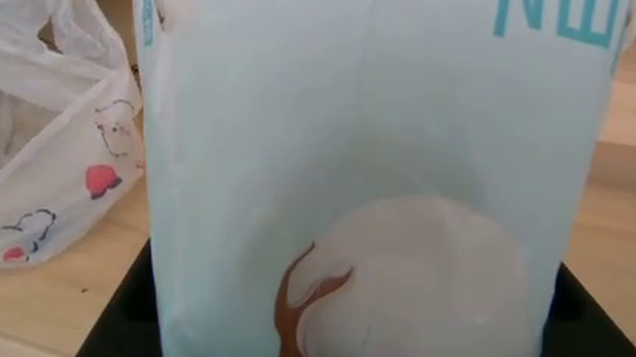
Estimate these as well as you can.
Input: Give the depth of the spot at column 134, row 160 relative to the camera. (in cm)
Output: 41.7 cm.
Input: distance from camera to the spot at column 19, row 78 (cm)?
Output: 44.7 cm.
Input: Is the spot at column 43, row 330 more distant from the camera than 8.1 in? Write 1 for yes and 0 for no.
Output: 1
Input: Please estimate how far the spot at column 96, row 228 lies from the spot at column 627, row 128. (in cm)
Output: 57.8 cm.
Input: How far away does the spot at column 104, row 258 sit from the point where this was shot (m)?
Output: 0.357 m.
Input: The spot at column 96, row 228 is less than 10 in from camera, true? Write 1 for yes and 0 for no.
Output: 0
